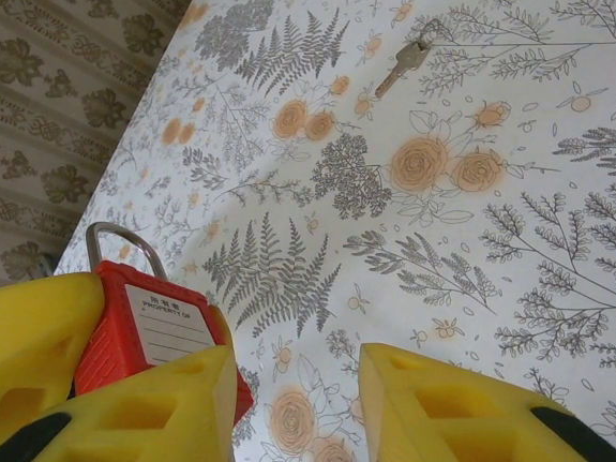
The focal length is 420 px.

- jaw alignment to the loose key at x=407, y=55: right: 4 in, up: 2 in
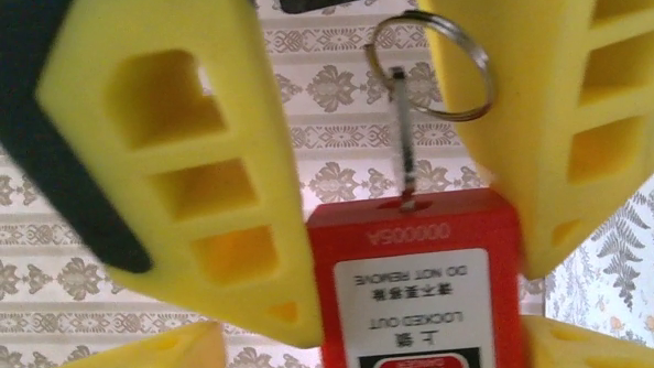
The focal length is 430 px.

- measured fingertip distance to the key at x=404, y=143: 2 in
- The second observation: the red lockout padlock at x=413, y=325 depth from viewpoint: 3 in
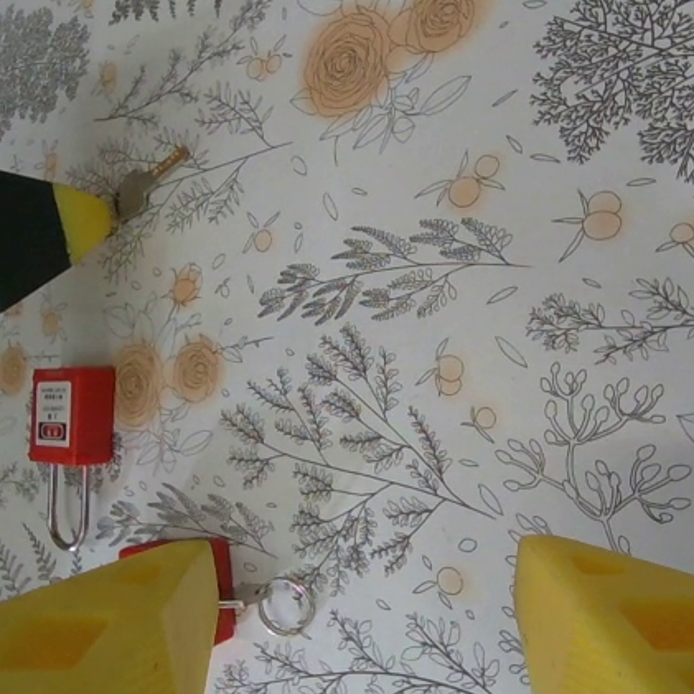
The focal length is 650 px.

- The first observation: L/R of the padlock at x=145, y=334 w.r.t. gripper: left
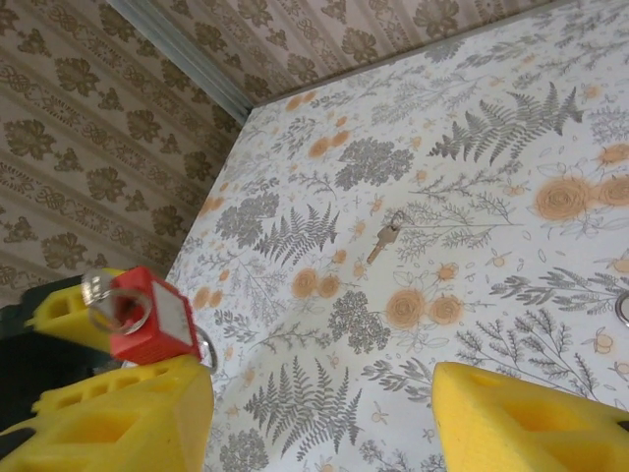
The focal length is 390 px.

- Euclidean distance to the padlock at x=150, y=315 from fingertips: 4 in
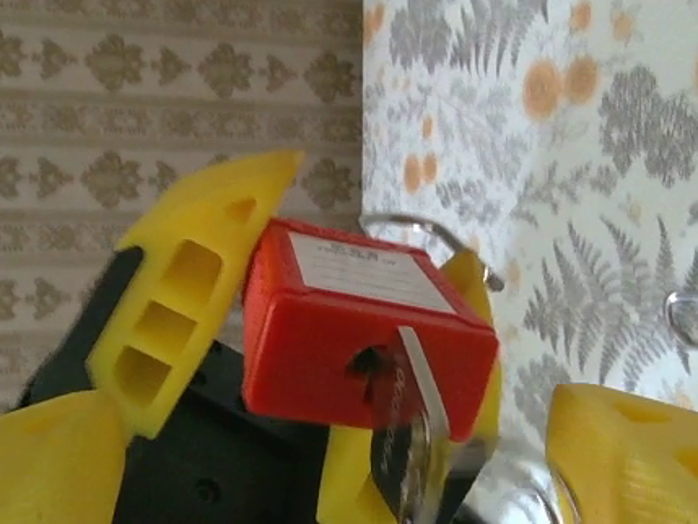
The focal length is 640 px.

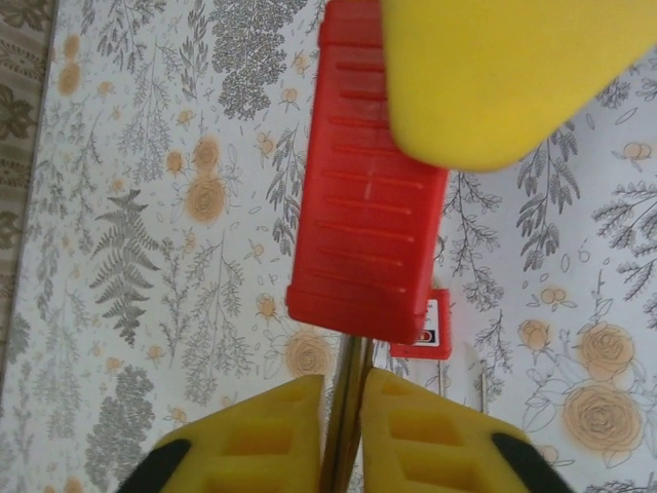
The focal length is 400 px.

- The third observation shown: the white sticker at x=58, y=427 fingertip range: 10 in
